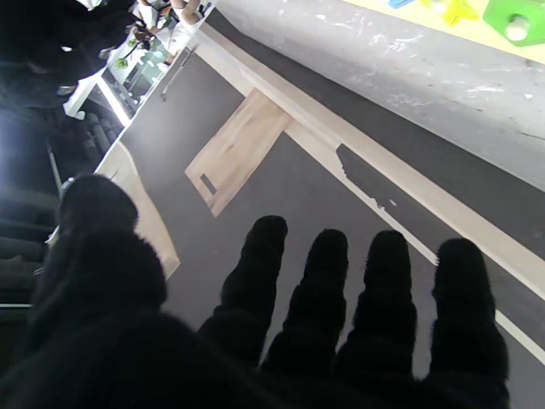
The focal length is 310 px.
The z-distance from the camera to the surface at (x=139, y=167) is 1029 millimetres.
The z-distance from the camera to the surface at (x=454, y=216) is 473 millimetres.
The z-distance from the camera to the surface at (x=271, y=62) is 787 millimetres.
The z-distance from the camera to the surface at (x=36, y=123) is 2899 millimetres.
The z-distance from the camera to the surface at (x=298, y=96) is 713 millimetres.
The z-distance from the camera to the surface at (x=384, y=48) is 380 millimetres.
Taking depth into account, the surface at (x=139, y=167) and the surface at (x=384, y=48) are 875 millimetres apart.
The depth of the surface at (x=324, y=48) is 528 millimetres.
